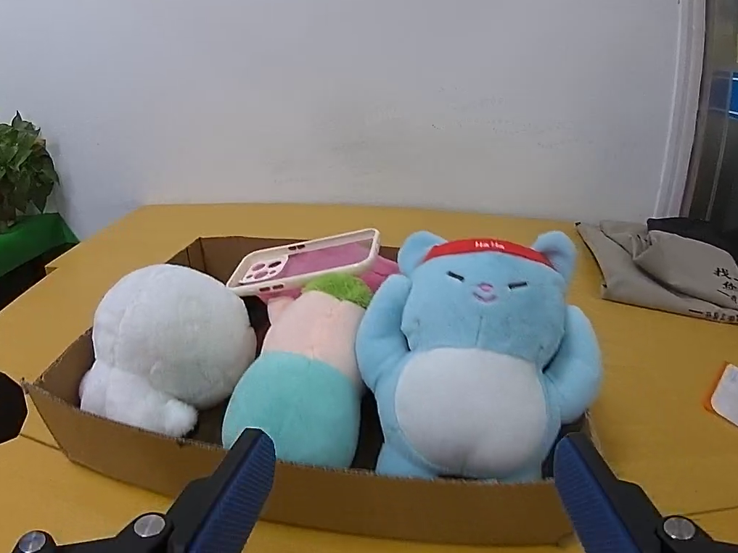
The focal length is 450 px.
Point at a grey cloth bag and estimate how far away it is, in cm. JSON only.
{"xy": [649, 267], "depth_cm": 64.8}
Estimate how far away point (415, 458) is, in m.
0.285
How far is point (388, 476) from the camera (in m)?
0.247
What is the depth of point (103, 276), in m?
0.634
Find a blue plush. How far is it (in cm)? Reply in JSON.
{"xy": [476, 356], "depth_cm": 27.2}
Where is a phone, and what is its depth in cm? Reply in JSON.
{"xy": [271, 271], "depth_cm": 42.7}
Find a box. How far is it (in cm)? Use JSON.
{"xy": [351, 500], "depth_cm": 26.4}
